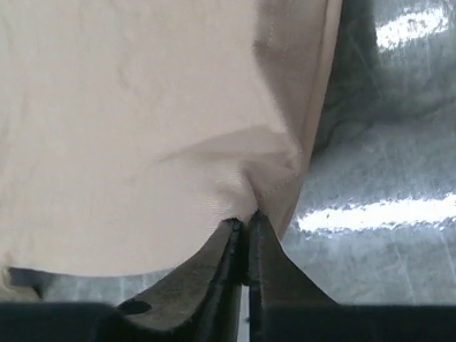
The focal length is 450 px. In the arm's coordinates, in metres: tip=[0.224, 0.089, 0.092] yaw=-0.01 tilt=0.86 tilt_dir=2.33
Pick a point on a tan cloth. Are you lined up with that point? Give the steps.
Tan cloth: pixel (114, 57)
Going straight down, the gripper lands at: (367, 165)
Offset right in the picture ≈ -0.191 m
Offset up in the picture ≈ 0.043 m
Picture right, in the arm's axes = (cos(yaw), sin(yaw)) = (cos(-0.01), sin(-0.01)) = (1.000, -0.010)
Picture up, in the arm's axes = (-sin(yaw), cos(yaw)) = (0.010, 1.000)
Move = offset right × picture right + offset up × picture up = -0.191 × (1.000, -0.010) + 0.043 × (0.010, 1.000) = (-0.191, 0.045) m
Goal = tip + move = (0.224, 0.089) + (-0.191, 0.045) = (0.033, 0.134) m
Length of the move = √((-0.191)² + 0.045²) = 0.196 m
Lined up (within 0.02 m)? 0.196 ≥ 0.02, so no
